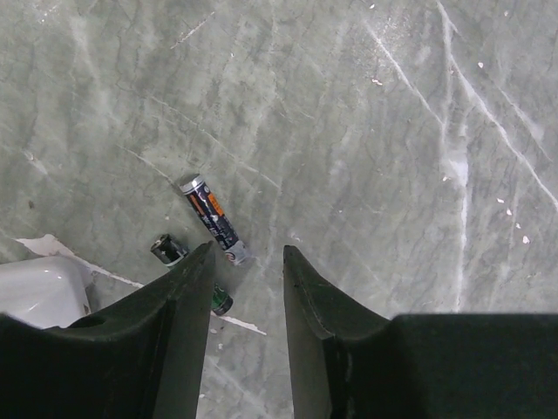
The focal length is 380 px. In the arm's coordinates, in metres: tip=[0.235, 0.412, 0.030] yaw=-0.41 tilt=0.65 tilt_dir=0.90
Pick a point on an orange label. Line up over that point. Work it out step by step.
Orange label: at (214, 217)
Going straight down, the gripper lands at: (242, 244)
Gap right in the image: about -0.011 m
Gap up in the image: about 0.013 m
Image right, in the arm's axes = (cos(yaw), sin(yaw)) = (cos(-0.41), sin(-0.41)) = (0.917, -0.399)
Image up, in the arm's axes = (-sin(yaw), cos(yaw)) = (0.399, 0.917)
Move = gap right * image right + gap up * image up = -0.011 * (0.917, -0.399) + 0.013 * (0.399, 0.917) = (-0.005, 0.016) m
Goal = tip + move = (0.235, 0.412) + (-0.005, 0.016) = (0.230, 0.428) m
Distance to move = sqrt((-0.005)^2 + 0.016^2) = 0.017 m
Lined up before the move (within 0.02 m)? 0.017 < 0.02, so yes
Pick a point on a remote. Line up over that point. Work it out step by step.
Remote: at (8, 288)
Going straight down, the gripper lands at: (242, 244)
Gap right in the image: about -0.091 m
Gap up in the image: about -0.010 m
Image right, in the arm's axes = (cos(yaw), sin(yaw)) = (cos(-0.41), sin(-0.41)) = (0.917, -0.399)
Image up, in the arm's axes = (-sin(yaw), cos(yaw)) = (0.399, 0.917)
Move = gap right * image right + gap up * image up = -0.091 * (0.917, -0.399) + (-0.010) * (0.399, 0.917) = (-0.087, 0.027) m
Goal = tip + move = (0.235, 0.412) + (-0.087, 0.027) = (0.148, 0.439) m
Distance to move = sqrt((-0.087)^2 + 0.027^2) = 0.091 m
Lined up before the move (within 0.02 m)? 0.091 >= 0.02, so no
